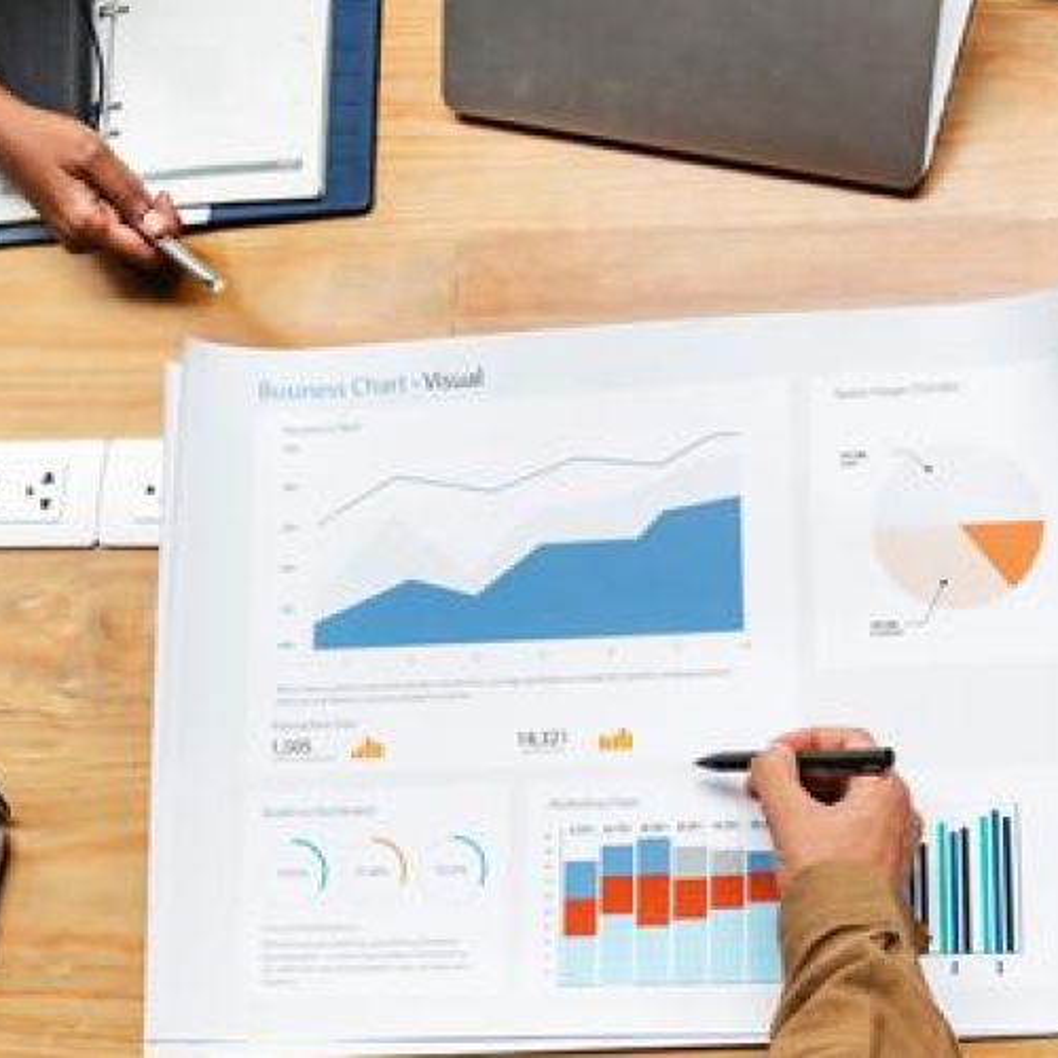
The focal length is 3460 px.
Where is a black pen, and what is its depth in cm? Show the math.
Pixel: (811, 760)
Edges: (692, 762), (894, 762)
Apparent size = 894 - 692 = 202 px
Physical size ≈ 11.1 cm
Depth = focal length · physical size / apparent size = 3460 · 11.1 / 202 = 190.1 cm
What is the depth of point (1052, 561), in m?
1.947
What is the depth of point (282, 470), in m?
2.047
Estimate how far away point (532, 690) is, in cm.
198.1
